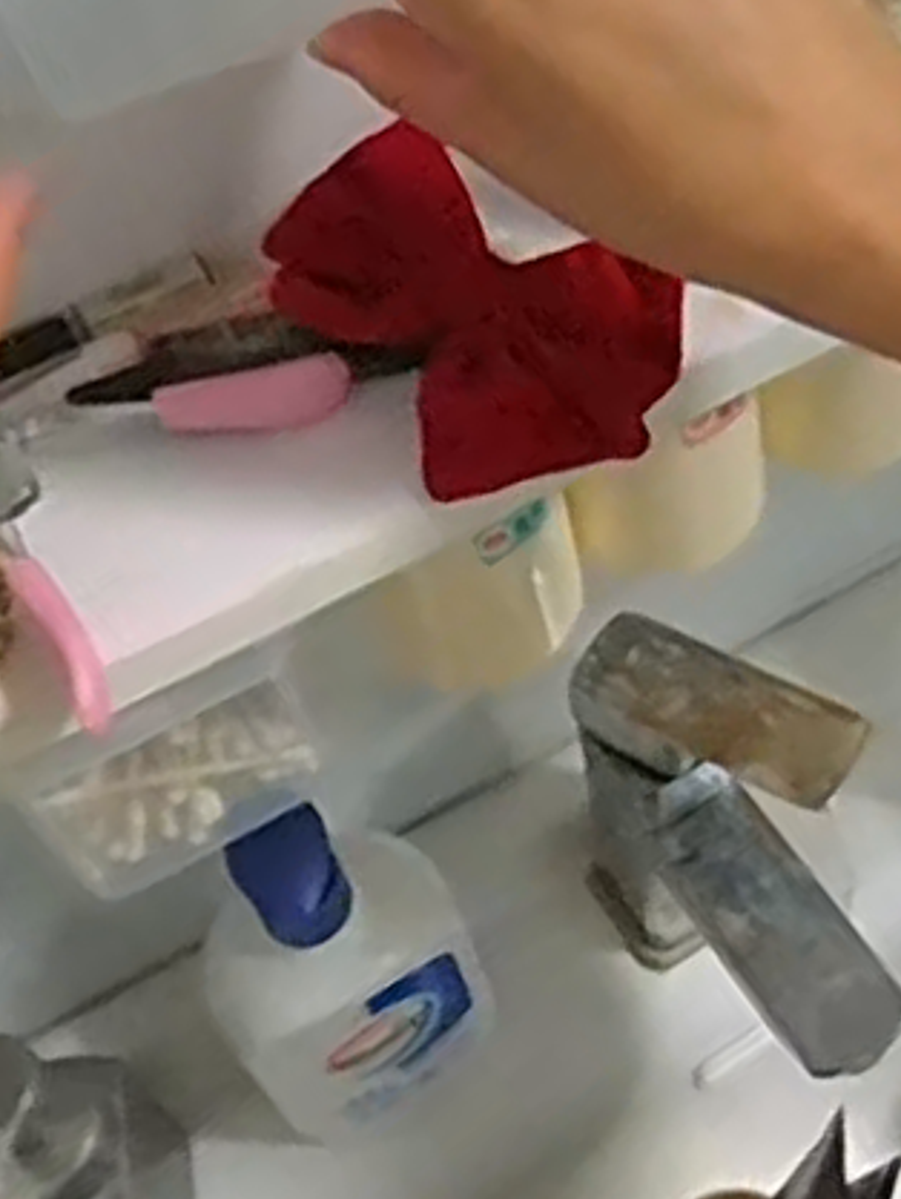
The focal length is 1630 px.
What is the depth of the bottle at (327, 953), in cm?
56.2
